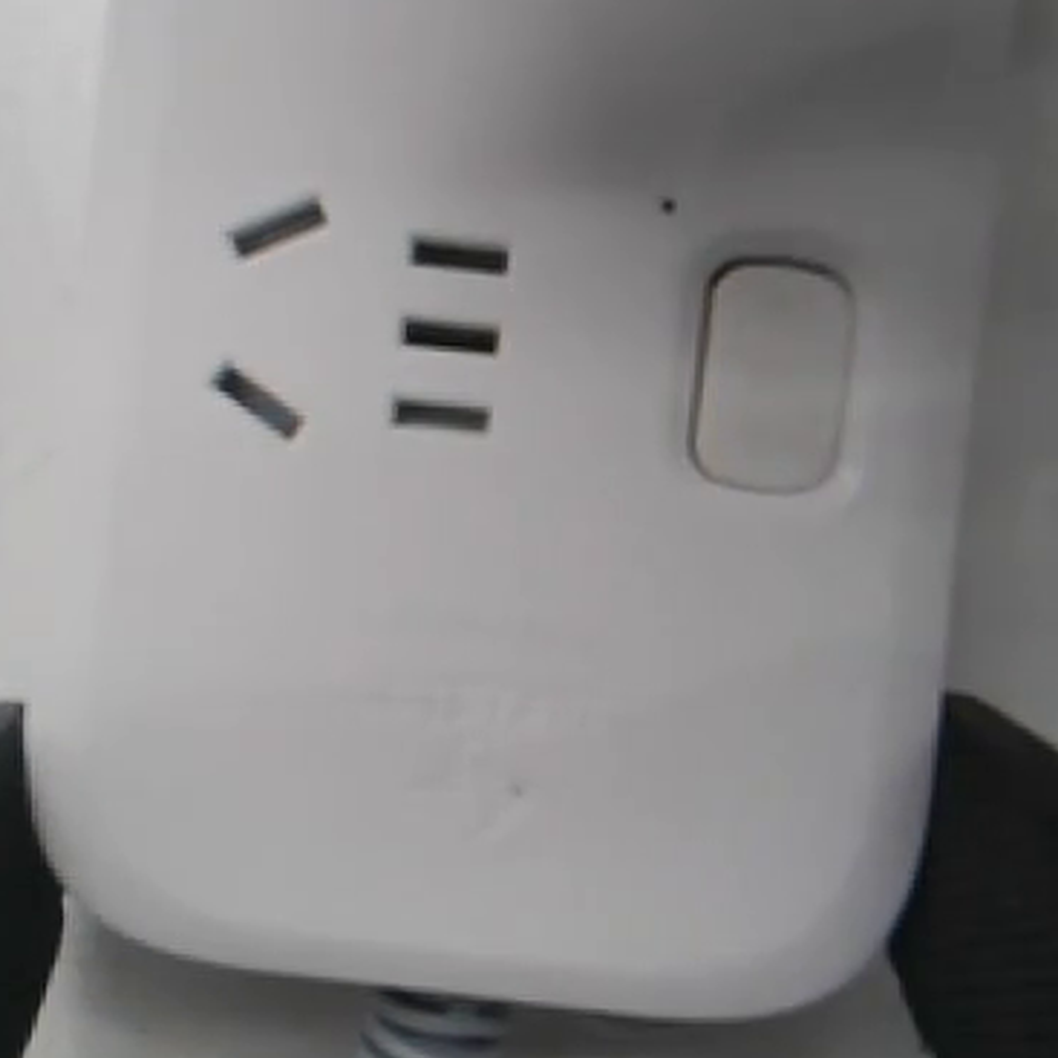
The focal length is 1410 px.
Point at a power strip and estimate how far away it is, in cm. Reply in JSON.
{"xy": [549, 206], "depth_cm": 10.6}
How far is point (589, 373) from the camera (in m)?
0.11
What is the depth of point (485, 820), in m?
0.10
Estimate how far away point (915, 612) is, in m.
0.11
